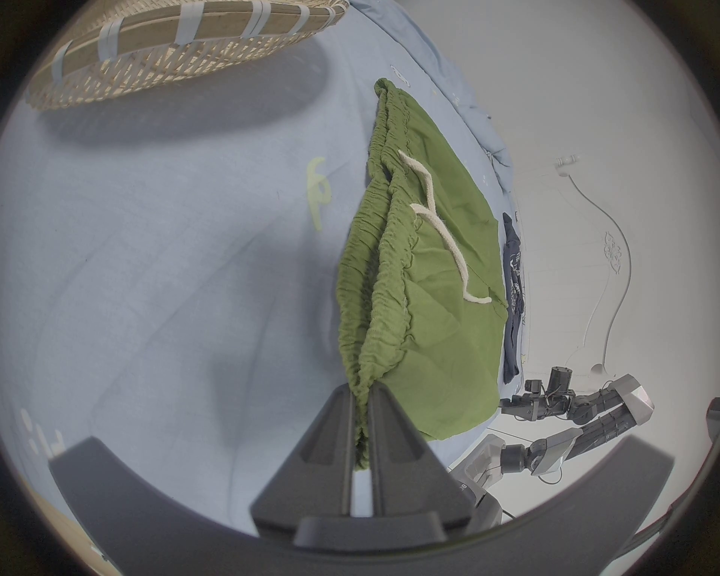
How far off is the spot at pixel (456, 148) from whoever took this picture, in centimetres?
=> 34.7 cm
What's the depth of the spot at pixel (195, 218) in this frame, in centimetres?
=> 7.6 cm
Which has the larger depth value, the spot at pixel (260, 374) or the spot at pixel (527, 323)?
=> the spot at pixel (527, 323)
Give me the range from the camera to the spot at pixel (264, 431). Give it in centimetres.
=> 8.9 cm
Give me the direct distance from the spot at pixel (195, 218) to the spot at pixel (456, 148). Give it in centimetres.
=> 48.8 cm
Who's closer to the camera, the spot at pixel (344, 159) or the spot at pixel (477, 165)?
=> the spot at pixel (344, 159)
